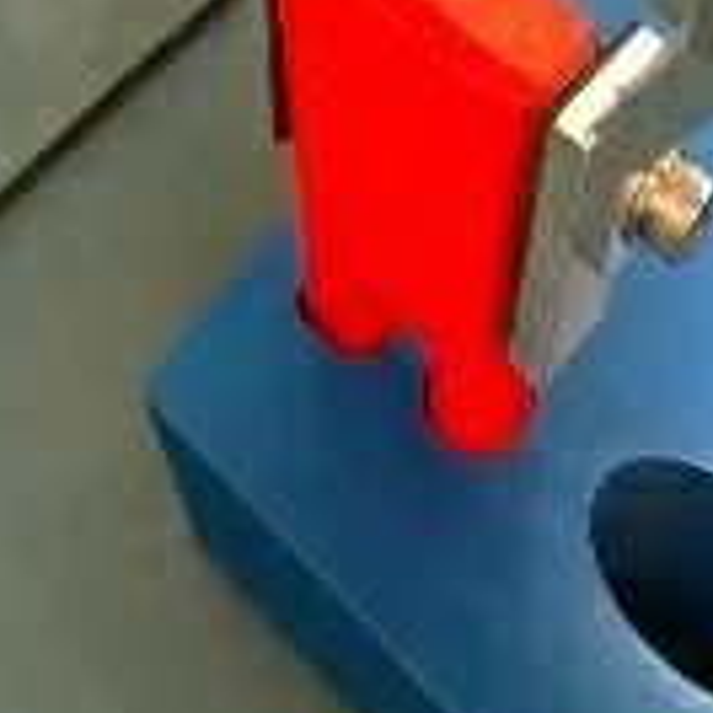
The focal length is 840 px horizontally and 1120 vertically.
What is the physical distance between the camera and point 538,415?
0.166 metres

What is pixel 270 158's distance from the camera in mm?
280

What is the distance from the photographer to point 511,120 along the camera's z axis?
0.361ft

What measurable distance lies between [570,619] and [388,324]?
0.186ft

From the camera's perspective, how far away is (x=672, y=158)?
11.2 cm

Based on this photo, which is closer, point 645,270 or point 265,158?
point 645,270

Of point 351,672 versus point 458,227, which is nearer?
point 458,227

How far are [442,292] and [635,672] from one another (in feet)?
0.192

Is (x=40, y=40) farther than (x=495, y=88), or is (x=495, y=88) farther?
(x=40, y=40)

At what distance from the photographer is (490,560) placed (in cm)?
15.3

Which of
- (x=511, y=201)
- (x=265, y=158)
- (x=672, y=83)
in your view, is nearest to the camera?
(x=672, y=83)

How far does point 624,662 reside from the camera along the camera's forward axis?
14.2cm

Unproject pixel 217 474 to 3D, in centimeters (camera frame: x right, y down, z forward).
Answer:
(-2.8, 1.8, 16.8)

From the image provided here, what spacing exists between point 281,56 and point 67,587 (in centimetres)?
12.3

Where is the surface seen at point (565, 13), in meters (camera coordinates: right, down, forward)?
(0.029, -0.036, 0.116)

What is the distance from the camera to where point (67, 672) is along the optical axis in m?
0.201

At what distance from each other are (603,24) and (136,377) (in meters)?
0.146

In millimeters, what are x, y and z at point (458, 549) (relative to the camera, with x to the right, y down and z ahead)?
(19, 27, 155)

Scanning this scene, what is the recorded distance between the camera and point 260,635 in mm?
201

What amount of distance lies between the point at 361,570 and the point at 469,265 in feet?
0.163

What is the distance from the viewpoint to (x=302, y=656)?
0.648 feet

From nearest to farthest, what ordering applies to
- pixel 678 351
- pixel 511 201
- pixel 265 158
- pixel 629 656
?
pixel 511 201 → pixel 629 656 → pixel 678 351 → pixel 265 158

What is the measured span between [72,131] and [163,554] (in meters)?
0.132
